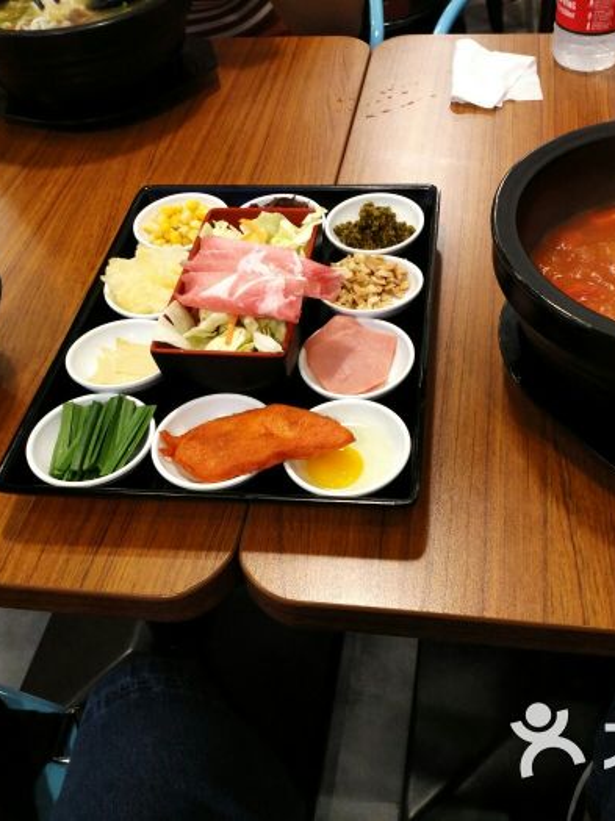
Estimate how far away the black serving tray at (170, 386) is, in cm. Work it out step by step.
Edge pixels: (1, 458), (424, 458)
Real size ≈ 30.0 cm
Size in the image = 424 - 1 = 423 px
Focal length ≈ 850 px
Distance = focal length * real size / size in the image = 850 * 30.0 / 423 = 60.3 cm
